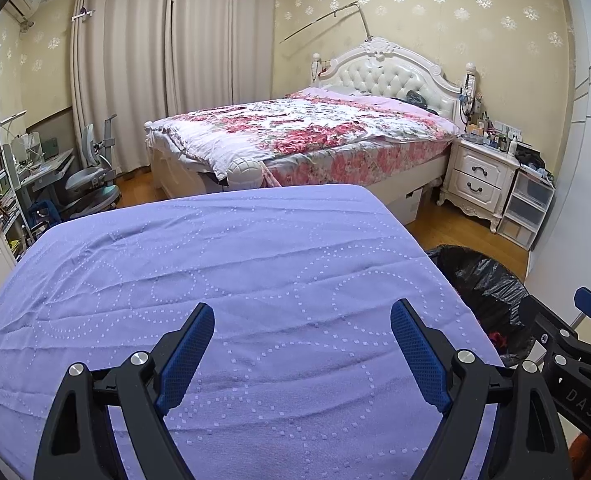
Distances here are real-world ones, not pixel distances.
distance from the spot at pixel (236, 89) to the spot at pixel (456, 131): 8 feet.
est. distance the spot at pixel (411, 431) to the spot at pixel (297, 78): 12 feet.
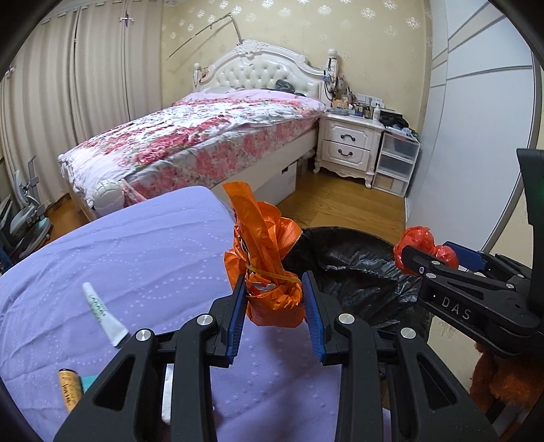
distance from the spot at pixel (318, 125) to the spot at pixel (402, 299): 5 feet.
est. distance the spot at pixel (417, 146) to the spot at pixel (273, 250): 6 feet.
